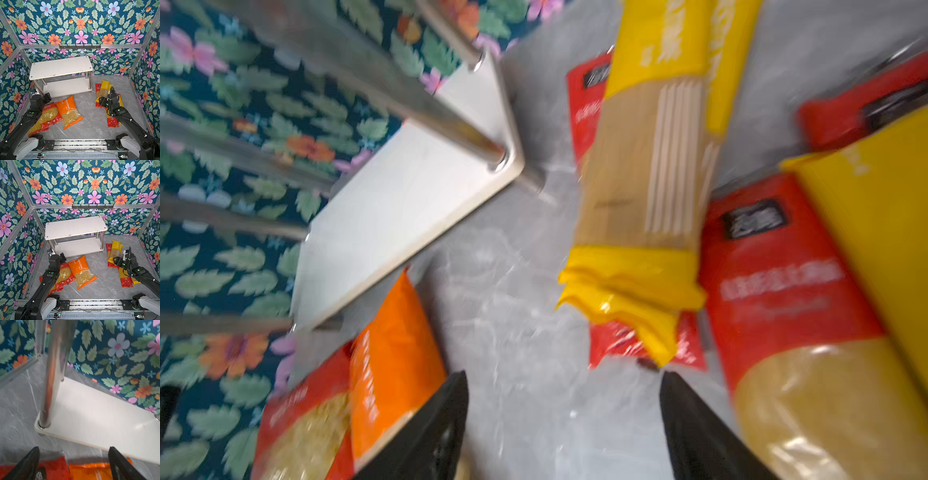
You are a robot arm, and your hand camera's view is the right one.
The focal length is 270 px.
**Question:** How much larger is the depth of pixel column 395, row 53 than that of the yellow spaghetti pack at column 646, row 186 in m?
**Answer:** 0.284 m

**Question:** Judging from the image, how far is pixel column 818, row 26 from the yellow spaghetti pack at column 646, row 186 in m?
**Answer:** 0.202 m

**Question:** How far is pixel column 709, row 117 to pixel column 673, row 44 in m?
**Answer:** 0.065 m

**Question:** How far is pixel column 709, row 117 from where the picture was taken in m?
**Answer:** 0.198 m

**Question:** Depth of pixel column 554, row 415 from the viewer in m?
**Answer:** 0.244 m

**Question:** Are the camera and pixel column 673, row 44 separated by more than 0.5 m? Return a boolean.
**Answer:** false

